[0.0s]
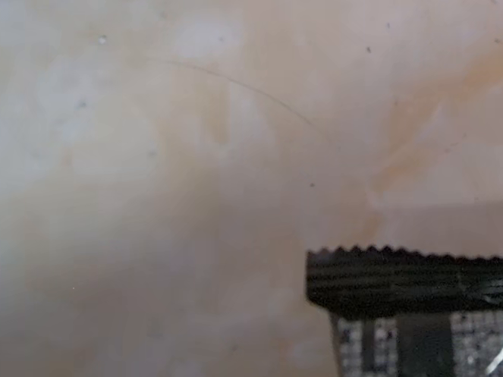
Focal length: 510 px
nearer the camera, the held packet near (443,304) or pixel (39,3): The held packet near (443,304).
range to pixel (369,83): 13.0 cm.
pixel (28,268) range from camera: 14.7 cm.
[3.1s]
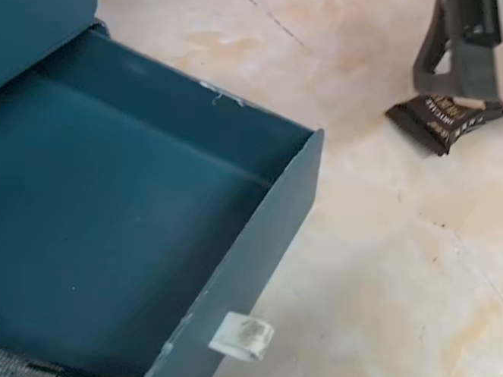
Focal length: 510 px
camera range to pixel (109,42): 30.2 cm.
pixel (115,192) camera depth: 32.5 cm.
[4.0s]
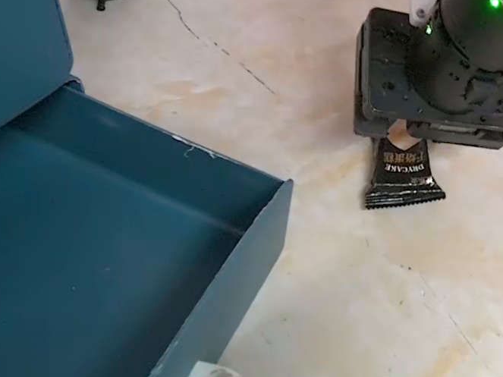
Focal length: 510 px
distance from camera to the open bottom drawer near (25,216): 34.9 cm.
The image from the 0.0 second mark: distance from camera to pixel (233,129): 13.8 cm.
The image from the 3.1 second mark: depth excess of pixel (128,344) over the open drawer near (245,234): 5.1 cm.
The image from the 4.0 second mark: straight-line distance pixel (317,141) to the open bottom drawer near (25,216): 17.3 cm.
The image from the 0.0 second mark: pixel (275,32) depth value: 13.9 cm.
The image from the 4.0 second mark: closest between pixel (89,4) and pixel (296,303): Pixel (296,303).
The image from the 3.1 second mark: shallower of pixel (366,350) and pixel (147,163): Pixel (366,350).
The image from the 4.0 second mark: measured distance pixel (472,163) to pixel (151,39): 26.9 cm.
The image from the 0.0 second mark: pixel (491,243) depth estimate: 11.5 cm.
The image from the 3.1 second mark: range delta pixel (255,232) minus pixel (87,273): -6.3 cm.
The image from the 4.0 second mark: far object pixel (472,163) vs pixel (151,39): Pixel (151,39).
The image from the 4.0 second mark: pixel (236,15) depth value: 47.3 cm.
